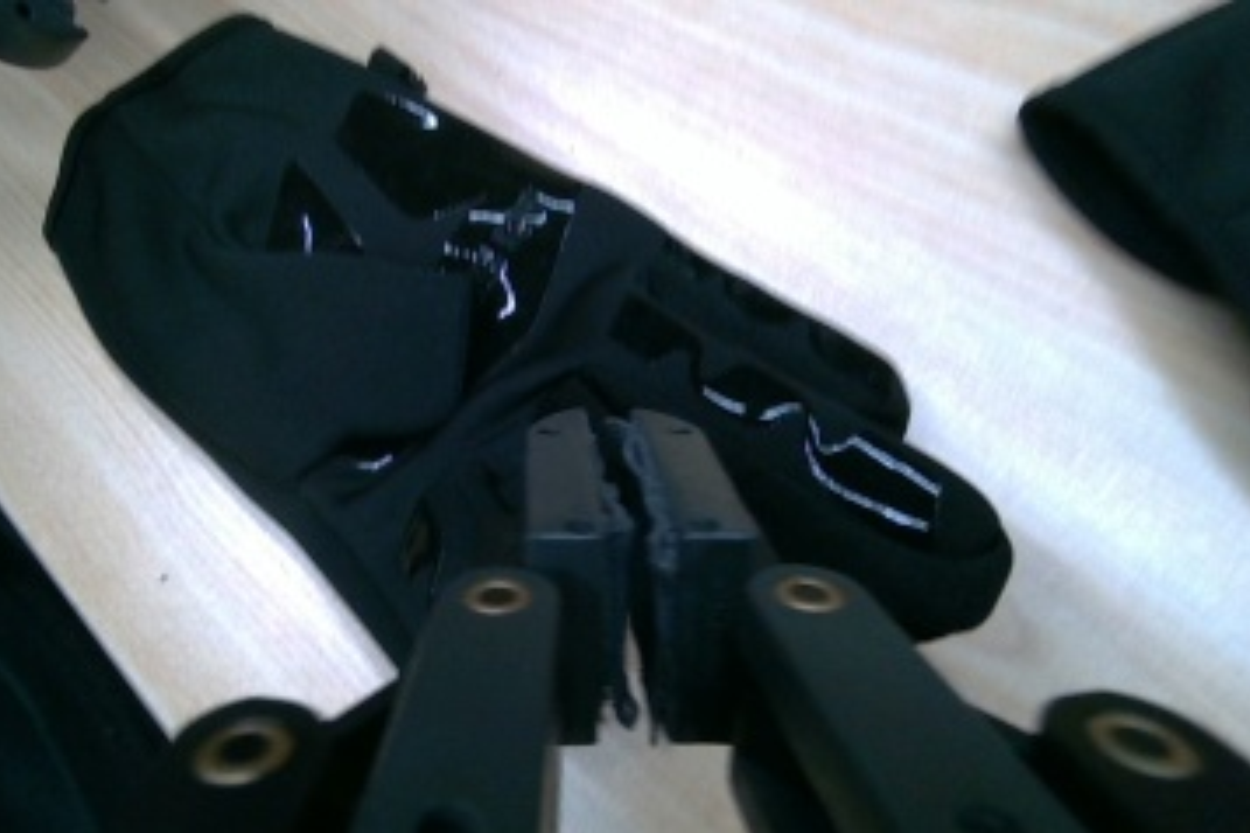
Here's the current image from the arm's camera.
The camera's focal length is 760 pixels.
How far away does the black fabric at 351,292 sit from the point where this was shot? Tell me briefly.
That's 15.8 cm.

